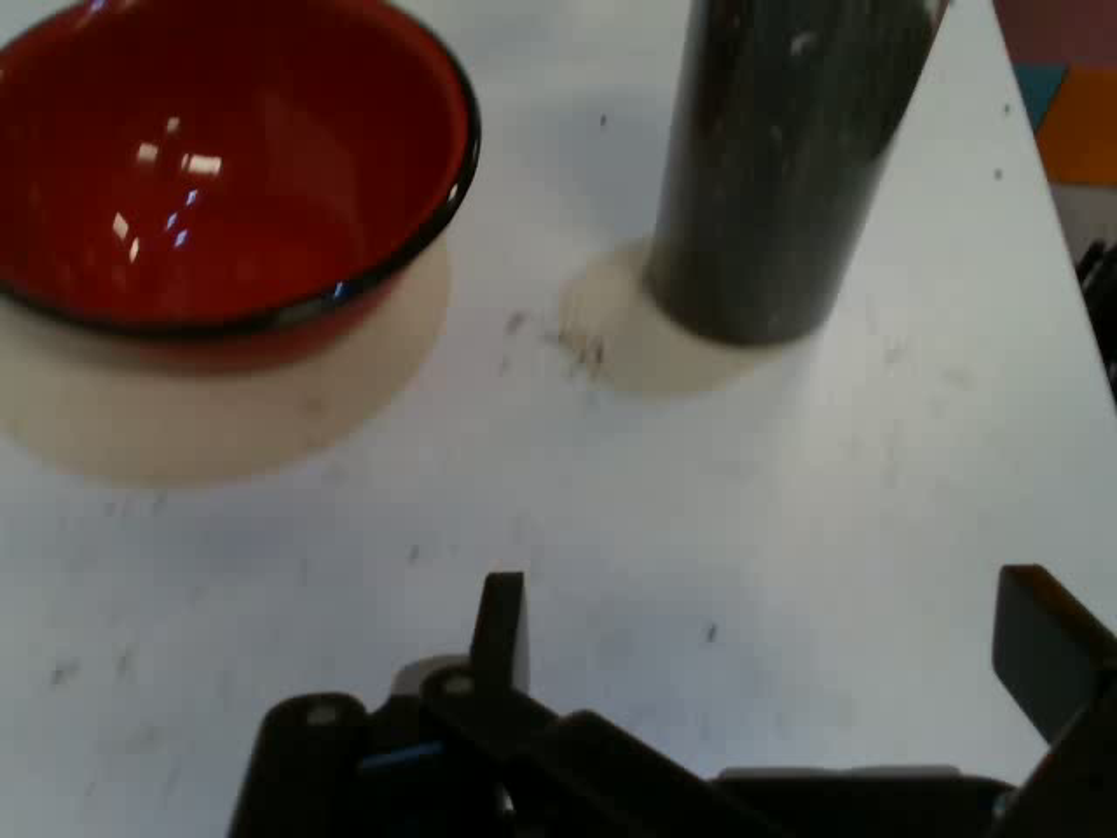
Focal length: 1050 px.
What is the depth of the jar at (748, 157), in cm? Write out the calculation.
Real span ≈ 6.0 cm
Edges: (669, 144), (877, 180)
Apparent span = √((877 - 669)² + (180 - 144)²) = 211 px
Distance = focal length × real span / apparent span = 1050 × 6.0 / 211 = 29.9 cm
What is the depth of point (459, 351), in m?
0.345
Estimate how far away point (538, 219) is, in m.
0.381
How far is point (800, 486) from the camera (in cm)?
31.8
